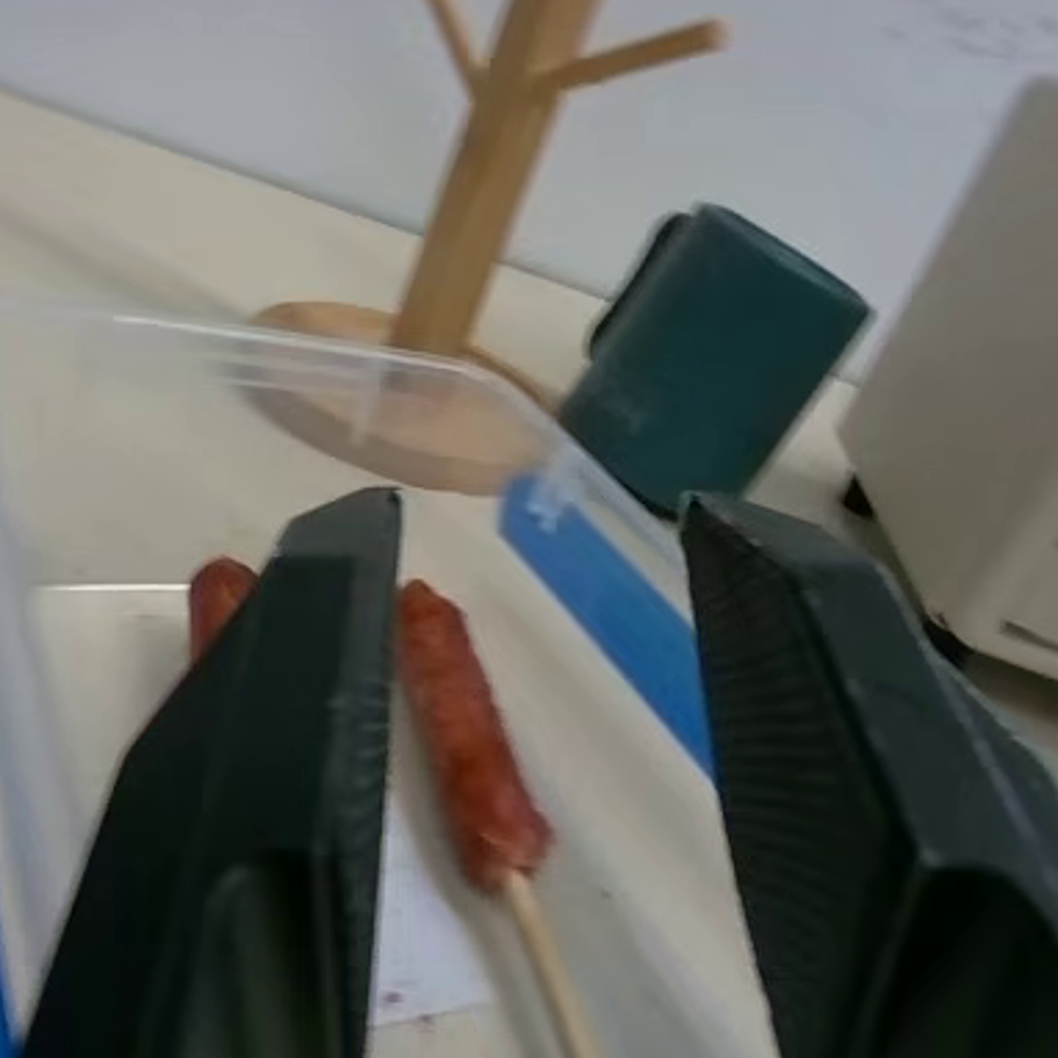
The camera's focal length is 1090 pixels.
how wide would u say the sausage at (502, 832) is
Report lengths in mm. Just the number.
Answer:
17
